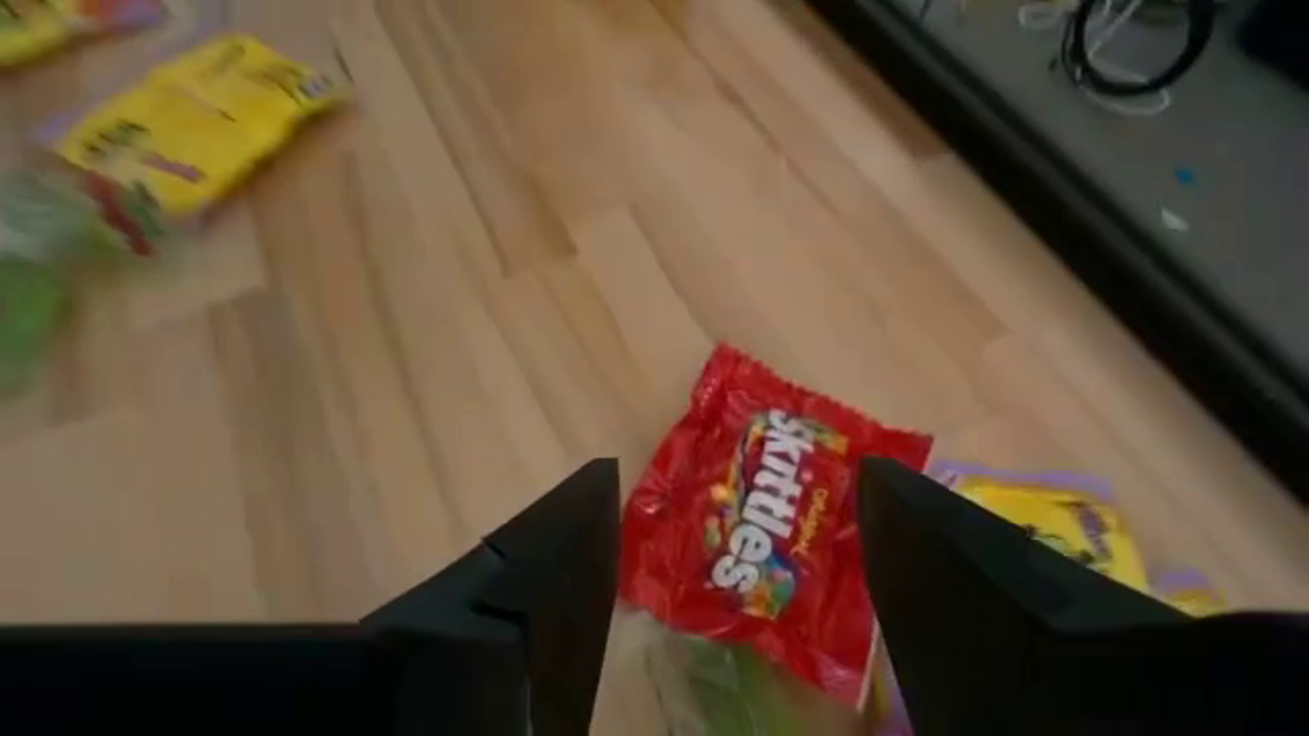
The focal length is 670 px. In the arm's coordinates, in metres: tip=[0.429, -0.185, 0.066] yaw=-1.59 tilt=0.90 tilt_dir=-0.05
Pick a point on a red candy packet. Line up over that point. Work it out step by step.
Red candy packet: pixel (743, 555)
Where the gripper would land: (693, 581)
Gap right in the picture ≈ 0.012 m
Gap up in the picture ≈ 0.006 m
Picture right, in the arm's axes = (cos(yaw), sin(yaw)) = (cos(-1.59), sin(-1.59)) = (-0.019, -1.000)
Picture up, in the arm's axes = (-sin(yaw), cos(yaw)) = (1.000, -0.019)
Move = gap right × picture right + gap up × picture up = 0.012 × (-0.019, -1.000) + 0.006 × (1.000, -0.019) = (0.006, -0.012) m
Target = tip + move = (0.429, -0.185) + (0.006, -0.012) = (0.435, -0.197) m
Length of the move = √(0.006² + (-0.012)²) = 0.013 m
Already lined up (within 0.02 m)? 0.013 < 0.02, so yes
